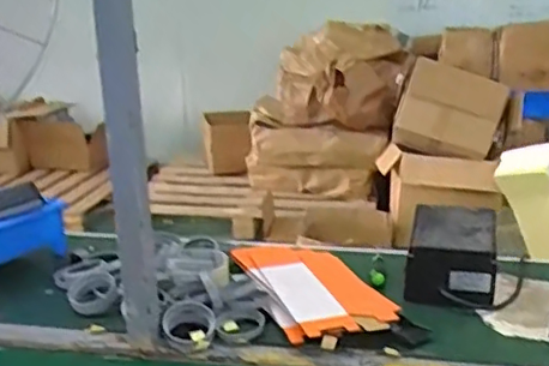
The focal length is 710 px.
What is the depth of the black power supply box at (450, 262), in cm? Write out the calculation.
Opposite edges: (450, 206), (450, 306)
Physical span ≈ 13.5 cm
Span in pixels = 306 - 206 = 100 px
Depth = focal length * physical span / span in pixels = 710 * 13.5 / 100 = 95.8 cm
